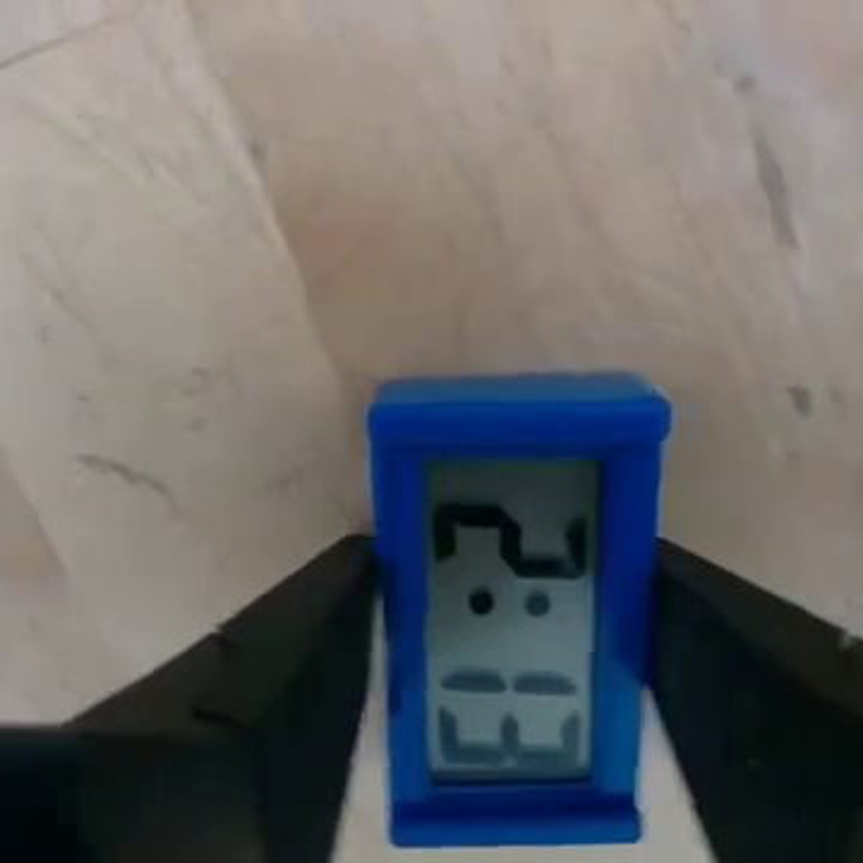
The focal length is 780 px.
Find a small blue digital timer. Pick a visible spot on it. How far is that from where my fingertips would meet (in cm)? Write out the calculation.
Where the fingertips would meet: at (501, 563), depth ~ 10.9 cm
Small blue digital timer: at (514, 456), depth ~ 9.0 cm
Ahead = object depth - fingertip depth = 9.0 - 10.9 = -1.9 cm
Right of the fingertips ~ 0.0 cm
Down from the fingertips ~ -1.6 cm
Straight-line distance = sqrt(ahead**2 + right**2 + down**2) = sqrt((-1.9)**2 + 0.0**2 + (-1.6)**2) = 2.5 cm
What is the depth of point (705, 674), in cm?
8.3
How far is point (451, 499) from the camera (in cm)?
9.5
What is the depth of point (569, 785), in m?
0.102
